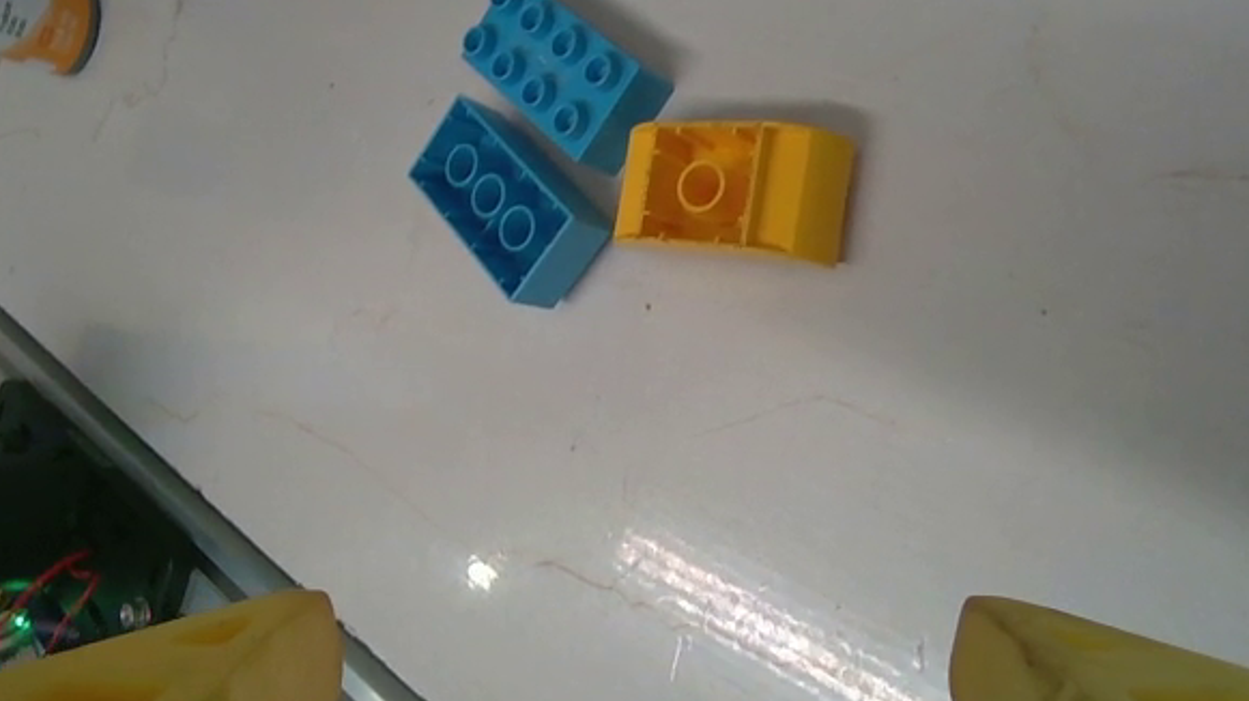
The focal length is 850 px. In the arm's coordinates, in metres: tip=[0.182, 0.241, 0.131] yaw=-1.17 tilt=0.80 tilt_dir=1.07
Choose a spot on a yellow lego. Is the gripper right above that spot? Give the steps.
Yellow lego: pixel (759, 188)
Going straight down, the gripper lands at: (925, 537)
Error right in the picture ≈ -0.030 m
Error up in the picture ≈ 0.082 m
Picture right, in the arm's axes = (cos(yaw), sin(yaw)) = (cos(-1.17), sin(-1.17)) = (0.390, -0.921)
Picture up, in the arm's axes = (-sin(yaw), cos(yaw)) = (0.921, 0.390)
Move = error right · picture right + error up · picture up = -0.030 · (0.390, -0.921) + 0.082 · (0.921, 0.390) = (0.064, 0.060) m
Goal = tip + move = (0.182, 0.241) + (0.064, 0.060) = (0.246, 0.301) m
Distance to move = √(0.064² + 0.060²) = 0.088 m
Lined up (within 0.02 m)? 0.088 ≥ 0.02, so no
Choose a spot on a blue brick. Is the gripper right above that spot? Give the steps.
Blue brick: pixel (575, 84)
Going straight down, the gripper lands at: (925, 537)
Error right in the picture ≈ -0.088 m
Error up in the picture ≈ 0.122 m
Picture right, in the arm's axes = (cos(yaw), sin(yaw)) = (cos(-1.17), sin(-1.17)) = (0.390, -0.921)
Picture up, in the arm's axes = (-sin(yaw), cos(yaw)) = (0.921, 0.390)
Move = error right · picture right + error up · picture up = -0.088 · (0.390, -0.921) + 0.122 · (0.921, 0.390) = (0.078, 0.129) m
Goal = tip + move = (0.182, 0.241) + (0.078, 0.129) = (0.260, 0.370) m
Distance to move = √(0.078² + 0.129²) = 0.151 m
Lined up (within 0.02 m)? 0.151 ≥ 0.02, so no
